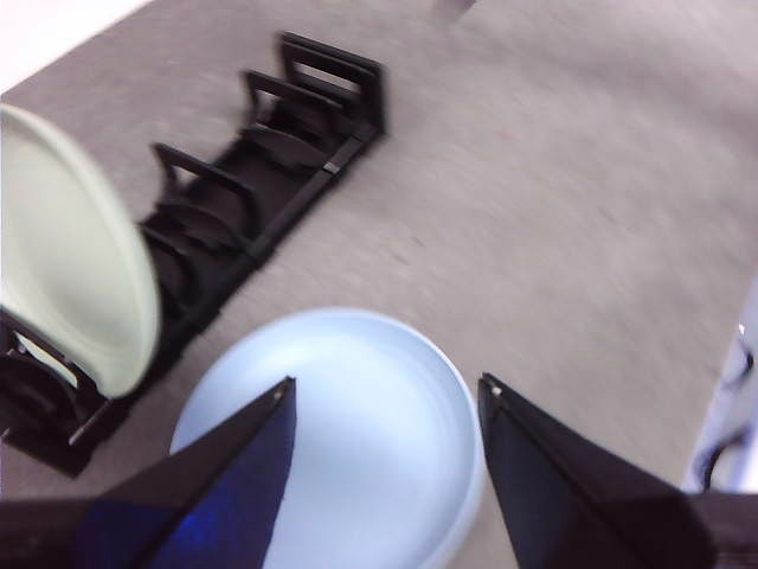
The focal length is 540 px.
<question>Is the target, the green plate @ column 71, row 262, left or right of where the fingers are?</question>
<answer>left</answer>
<question>Is the target, the rack @ column 274, row 155, left or right of where the fingers are?</question>
<answer>left</answer>
<question>Is the target, the blue plate @ column 357, row 415, left or right of where the fingers are?</question>
<answer>left</answer>
